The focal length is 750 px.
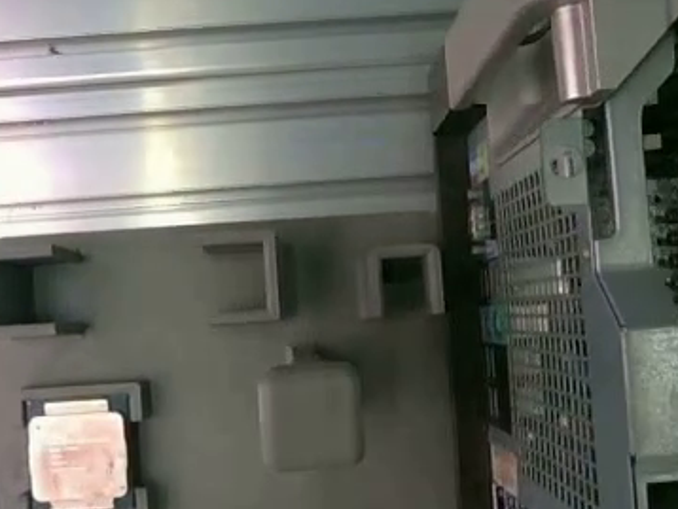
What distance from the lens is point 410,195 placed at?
0.363m

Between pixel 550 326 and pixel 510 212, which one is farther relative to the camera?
pixel 510 212

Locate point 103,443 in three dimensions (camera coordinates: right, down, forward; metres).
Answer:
(-0.105, 0.084, 0.328)

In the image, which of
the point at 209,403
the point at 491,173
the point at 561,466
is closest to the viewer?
the point at 561,466

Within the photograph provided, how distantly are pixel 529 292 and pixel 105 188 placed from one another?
20.4 cm

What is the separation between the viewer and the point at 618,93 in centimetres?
21.2

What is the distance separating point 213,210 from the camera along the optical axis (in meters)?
0.359

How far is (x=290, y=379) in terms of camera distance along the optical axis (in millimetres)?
212

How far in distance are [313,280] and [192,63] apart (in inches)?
4.76

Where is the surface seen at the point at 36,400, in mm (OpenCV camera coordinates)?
(-135, 65, 330)

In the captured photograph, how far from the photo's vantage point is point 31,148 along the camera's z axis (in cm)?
35.7

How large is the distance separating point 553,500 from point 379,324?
0.122m

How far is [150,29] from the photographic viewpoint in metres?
0.365

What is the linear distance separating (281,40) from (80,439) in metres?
0.209

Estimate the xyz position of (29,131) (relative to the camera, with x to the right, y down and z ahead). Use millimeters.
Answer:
(-149, -59, 358)

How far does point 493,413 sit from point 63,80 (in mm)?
255

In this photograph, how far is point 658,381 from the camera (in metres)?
0.191

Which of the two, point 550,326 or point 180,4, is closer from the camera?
point 550,326

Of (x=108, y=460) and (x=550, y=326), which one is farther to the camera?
(x=108, y=460)

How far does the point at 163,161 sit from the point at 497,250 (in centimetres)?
16.3

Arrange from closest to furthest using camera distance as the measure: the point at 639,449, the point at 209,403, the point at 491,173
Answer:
the point at 639,449 → the point at 491,173 → the point at 209,403

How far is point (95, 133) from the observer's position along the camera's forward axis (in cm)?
35.9

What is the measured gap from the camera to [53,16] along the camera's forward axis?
1.191 ft
